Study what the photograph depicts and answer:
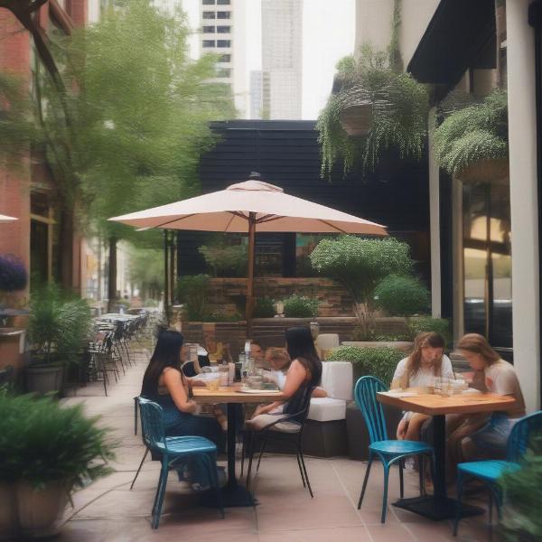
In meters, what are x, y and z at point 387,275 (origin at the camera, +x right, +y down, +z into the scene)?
(1.65, 0.06, 10.44)

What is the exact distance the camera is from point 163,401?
5562 mm

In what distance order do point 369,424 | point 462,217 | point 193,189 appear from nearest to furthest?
point 369,424, point 462,217, point 193,189

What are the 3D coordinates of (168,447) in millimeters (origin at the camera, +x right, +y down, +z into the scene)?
(-704, 1213, 5082)

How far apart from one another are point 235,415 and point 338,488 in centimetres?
107

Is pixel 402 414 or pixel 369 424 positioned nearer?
pixel 369 424

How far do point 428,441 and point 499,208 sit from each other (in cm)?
354

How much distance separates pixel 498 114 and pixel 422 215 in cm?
682

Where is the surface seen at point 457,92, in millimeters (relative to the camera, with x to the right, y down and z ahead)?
(2217, -2120, 8797)

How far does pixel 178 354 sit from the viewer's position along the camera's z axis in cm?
551

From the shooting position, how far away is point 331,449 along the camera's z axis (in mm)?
7109

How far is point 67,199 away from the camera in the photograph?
12914 millimetres

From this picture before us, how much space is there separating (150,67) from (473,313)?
7481mm

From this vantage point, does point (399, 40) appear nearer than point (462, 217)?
No

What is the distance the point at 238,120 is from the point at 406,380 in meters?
9.94

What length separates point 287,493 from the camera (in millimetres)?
5828

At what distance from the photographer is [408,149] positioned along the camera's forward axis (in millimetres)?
11984

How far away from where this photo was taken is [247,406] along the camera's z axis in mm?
8164

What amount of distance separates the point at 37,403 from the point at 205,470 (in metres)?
1.46

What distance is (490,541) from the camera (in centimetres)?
457

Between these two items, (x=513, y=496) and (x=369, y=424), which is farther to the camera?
(x=369, y=424)

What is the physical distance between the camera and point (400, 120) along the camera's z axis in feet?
34.8

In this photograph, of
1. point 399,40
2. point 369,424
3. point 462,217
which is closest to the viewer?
point 369,424
